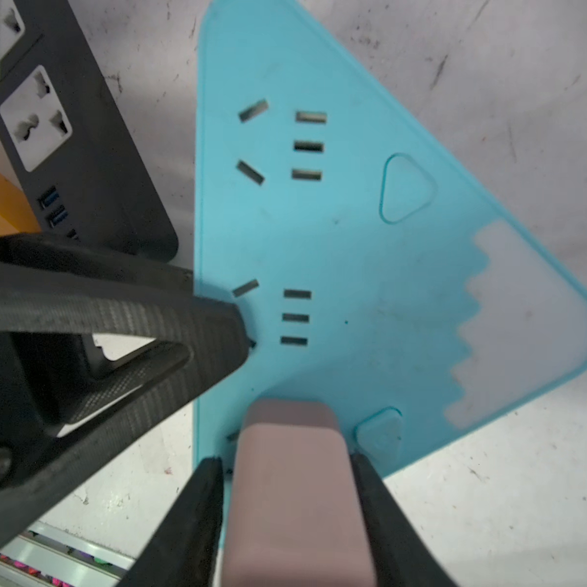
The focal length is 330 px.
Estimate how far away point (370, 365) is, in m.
0.095
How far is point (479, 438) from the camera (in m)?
0.147
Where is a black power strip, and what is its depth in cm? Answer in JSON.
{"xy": [81, 174], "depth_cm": 15.2}
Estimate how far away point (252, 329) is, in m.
0.093
